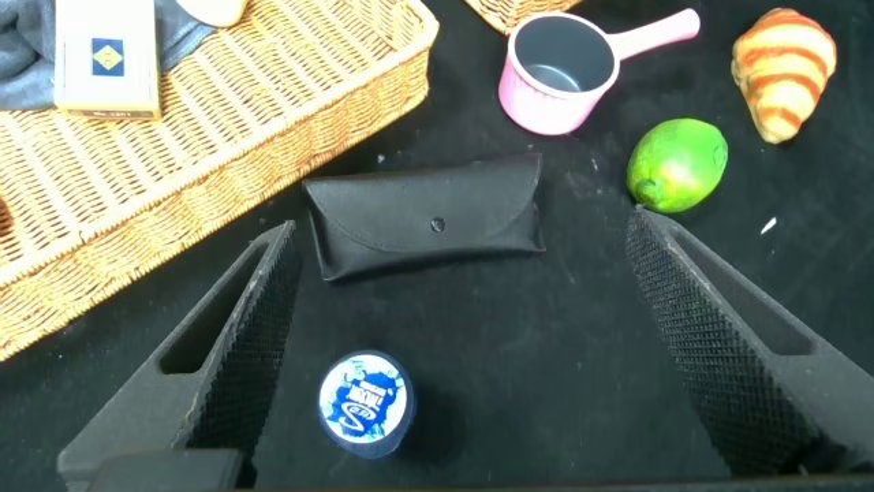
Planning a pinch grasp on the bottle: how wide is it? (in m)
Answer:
0.047 metres
